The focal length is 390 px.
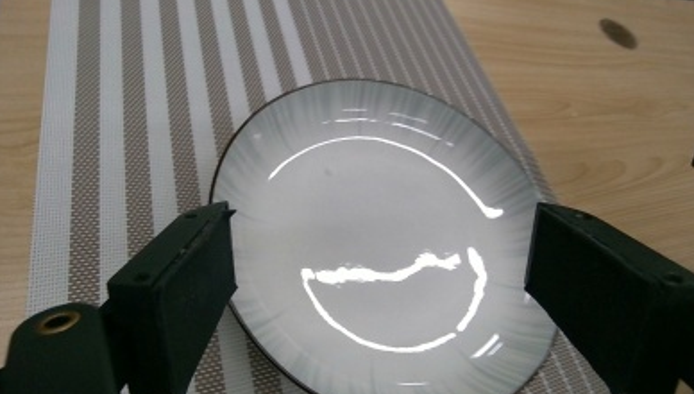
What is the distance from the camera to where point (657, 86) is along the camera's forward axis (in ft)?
1.285

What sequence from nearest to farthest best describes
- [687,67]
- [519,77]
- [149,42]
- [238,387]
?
[238,387], [149,42], [519,77], [687,67]

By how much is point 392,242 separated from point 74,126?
0.176m

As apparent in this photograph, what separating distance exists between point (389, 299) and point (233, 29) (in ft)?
0.666

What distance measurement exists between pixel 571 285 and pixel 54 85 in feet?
0.821

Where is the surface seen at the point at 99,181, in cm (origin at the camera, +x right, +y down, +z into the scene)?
(-12.0, -0.7, 18.7)

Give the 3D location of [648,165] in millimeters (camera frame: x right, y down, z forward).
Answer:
(251, -26, 321)

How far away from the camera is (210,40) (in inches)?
9.92

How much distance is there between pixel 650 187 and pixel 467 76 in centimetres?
17.0

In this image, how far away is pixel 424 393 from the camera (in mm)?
163

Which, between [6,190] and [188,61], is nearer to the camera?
[6,190]

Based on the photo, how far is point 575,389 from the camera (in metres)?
0.201

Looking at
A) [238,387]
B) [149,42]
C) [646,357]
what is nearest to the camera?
[646,357]

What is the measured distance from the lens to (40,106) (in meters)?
0.197

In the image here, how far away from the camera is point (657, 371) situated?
2.63 inches

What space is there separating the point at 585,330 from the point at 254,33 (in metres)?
0.260

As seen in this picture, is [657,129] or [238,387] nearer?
[238,387]

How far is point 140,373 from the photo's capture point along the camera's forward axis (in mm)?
67

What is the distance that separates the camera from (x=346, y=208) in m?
0.217

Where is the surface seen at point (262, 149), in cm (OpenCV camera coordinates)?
(-4.3, -2.4, 19.8)

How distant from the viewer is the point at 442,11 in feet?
1.144

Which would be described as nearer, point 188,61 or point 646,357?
point 646,357

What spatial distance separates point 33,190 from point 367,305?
16.5 cm
